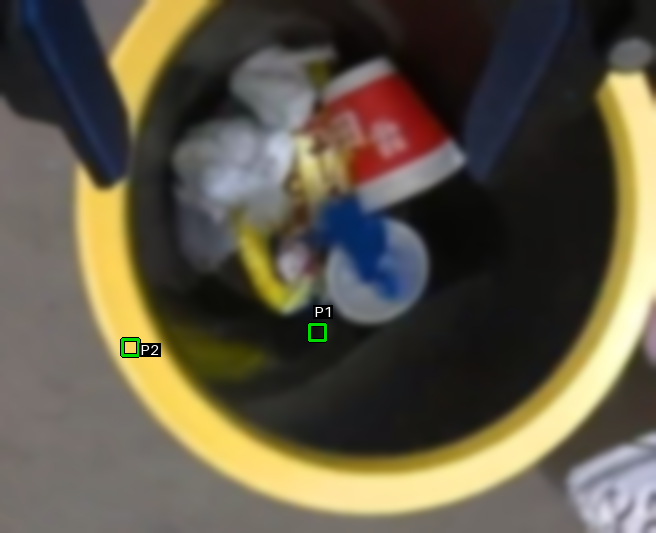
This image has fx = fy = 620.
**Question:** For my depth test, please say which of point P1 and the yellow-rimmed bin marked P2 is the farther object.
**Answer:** Point P1.

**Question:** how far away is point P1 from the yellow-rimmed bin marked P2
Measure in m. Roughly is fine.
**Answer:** Around 0.22 meters.

